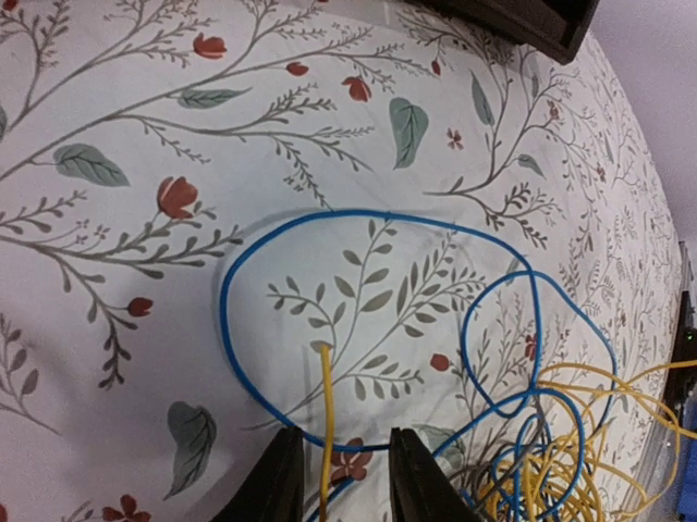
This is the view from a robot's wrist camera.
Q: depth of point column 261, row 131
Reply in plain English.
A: Point column 261, row 131 has a depth from the camera of 107 millimeters.
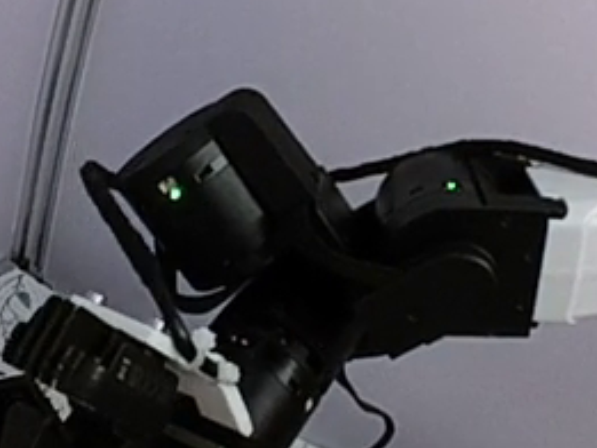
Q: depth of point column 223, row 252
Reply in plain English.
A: Point column 223, row 252 has a depth from the camera of 303 millimeters.
